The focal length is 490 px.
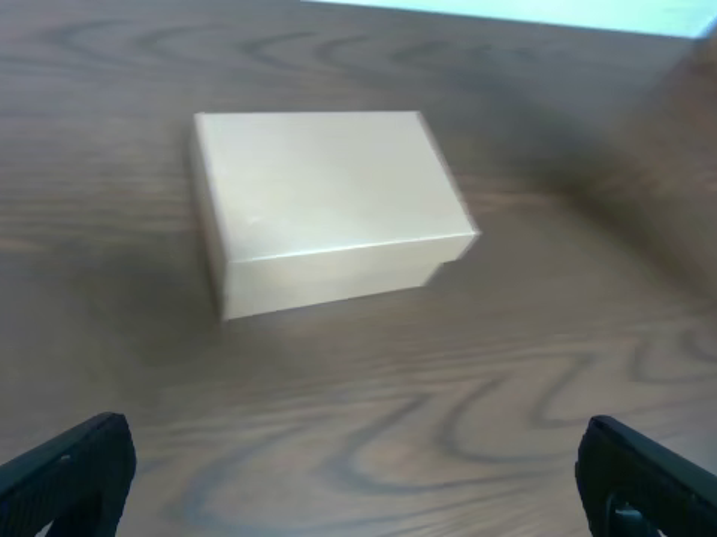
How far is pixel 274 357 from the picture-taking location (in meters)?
0.398

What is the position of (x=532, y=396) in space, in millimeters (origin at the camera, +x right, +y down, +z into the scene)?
(162, 119, 451)

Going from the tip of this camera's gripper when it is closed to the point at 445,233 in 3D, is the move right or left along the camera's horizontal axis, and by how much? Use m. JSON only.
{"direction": "right", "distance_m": 0.070}

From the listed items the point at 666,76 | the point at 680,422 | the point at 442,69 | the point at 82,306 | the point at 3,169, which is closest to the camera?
the point at 82,306

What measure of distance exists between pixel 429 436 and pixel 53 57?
51.1cm

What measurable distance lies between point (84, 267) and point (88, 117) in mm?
163

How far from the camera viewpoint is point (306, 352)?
16.05 inches

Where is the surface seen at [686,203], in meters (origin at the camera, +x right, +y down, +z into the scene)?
(0.451, -0.089, 0.667)

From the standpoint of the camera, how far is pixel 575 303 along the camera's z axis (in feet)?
1.711

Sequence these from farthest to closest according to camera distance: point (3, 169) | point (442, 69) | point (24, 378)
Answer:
1. point (442, 69)
2. point (3, 169)
3. point (24, 378)

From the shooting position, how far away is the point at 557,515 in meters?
0.404

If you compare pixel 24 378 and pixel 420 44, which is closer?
pixel 24 378

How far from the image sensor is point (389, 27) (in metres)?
0.662

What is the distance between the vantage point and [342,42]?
2.026 feet

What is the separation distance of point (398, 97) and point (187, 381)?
0.416m

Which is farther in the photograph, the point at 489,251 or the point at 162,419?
the point at 489,251

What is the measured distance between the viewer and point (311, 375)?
0.400 metres

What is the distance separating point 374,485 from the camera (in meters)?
0.373

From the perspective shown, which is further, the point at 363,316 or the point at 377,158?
the point at 363,316

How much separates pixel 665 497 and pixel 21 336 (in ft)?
1.326

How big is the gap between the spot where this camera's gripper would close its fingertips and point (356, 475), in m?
0.305

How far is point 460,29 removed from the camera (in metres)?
0.710

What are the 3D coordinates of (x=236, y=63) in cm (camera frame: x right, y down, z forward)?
(-13.8, -23.2, 54.5)

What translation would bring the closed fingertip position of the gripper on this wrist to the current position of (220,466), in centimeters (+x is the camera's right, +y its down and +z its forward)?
(-9.8, 10.9, 25.3)

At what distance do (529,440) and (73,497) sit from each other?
0.420 m

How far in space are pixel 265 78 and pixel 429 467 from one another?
0.439 m

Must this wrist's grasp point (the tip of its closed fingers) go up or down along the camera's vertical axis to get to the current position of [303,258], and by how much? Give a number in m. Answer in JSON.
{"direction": "up", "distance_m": 0.041}
